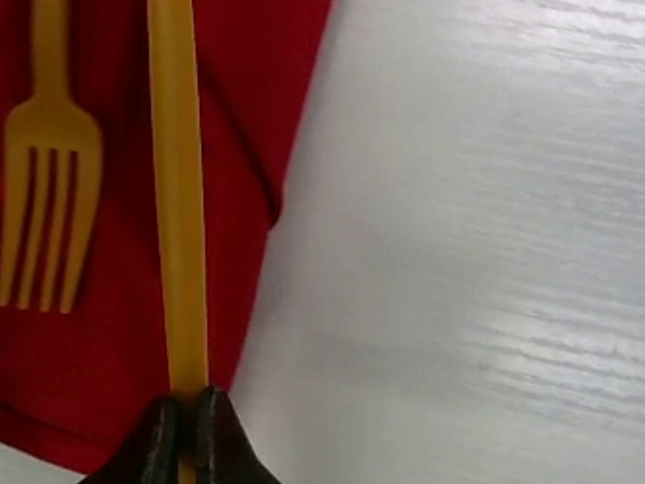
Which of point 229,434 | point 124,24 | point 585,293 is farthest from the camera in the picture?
point 585,293

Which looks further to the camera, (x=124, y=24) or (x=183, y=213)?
(x=124, y=24)

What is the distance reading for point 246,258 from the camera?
0.576 feet

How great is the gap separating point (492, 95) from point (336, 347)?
0.228 ft

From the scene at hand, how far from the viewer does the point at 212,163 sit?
0.549 feet

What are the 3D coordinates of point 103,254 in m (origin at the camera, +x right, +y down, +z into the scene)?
(-0.051, 0.003, 0.176)

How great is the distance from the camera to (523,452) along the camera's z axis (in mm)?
196

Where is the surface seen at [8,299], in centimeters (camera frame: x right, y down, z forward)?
(-7.5, 1.3, 17.5)

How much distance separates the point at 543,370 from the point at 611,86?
0.218 feet

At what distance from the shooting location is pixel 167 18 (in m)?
0.122

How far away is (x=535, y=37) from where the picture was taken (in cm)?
17.5

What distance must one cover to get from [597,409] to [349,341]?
0.062 metres

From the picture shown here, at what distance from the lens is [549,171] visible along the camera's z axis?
0.181 metres

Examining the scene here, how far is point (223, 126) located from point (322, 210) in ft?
0.109

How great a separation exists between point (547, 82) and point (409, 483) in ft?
0.339

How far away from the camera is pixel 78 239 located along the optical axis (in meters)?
0.172

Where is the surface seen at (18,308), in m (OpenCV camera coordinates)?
(-0.073, 0.016, 0.176)

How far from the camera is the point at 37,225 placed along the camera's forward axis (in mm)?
170

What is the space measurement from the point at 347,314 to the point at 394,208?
29 millimetres

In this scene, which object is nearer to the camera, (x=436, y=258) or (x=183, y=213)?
(x=183, y=213)

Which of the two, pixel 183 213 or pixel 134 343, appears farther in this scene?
pixel 134 343

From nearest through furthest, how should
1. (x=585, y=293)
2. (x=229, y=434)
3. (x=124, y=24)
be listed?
(x=229, y=434) → (x=124, y=24) → (x=585, y=293)

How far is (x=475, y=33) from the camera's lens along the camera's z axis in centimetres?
17.5
